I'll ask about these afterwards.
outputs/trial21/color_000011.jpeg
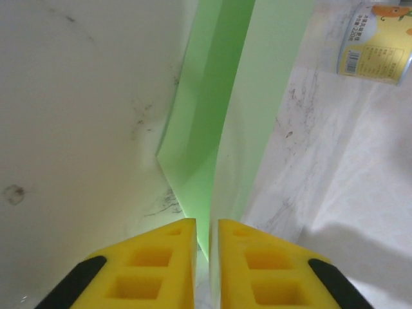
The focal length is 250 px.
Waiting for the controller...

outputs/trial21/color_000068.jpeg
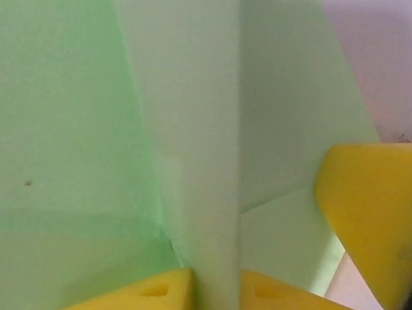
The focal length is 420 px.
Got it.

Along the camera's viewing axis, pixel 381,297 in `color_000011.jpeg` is 55.6cm out.
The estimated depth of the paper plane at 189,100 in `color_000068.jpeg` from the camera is 10.5cm.
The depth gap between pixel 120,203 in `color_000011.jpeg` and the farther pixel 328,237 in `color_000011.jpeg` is 53.2cm.
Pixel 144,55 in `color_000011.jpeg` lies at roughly 7.2cm from the camera.
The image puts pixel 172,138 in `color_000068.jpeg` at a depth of 10.5cm.
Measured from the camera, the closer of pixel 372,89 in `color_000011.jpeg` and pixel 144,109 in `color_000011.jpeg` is pixel 144,109 in `color_000011.jpeg`.
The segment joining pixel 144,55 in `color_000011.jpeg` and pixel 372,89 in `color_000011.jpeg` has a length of 66.8cm.
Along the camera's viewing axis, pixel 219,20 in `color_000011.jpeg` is 8.4cm out.
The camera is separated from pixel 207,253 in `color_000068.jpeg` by 10.0cm.
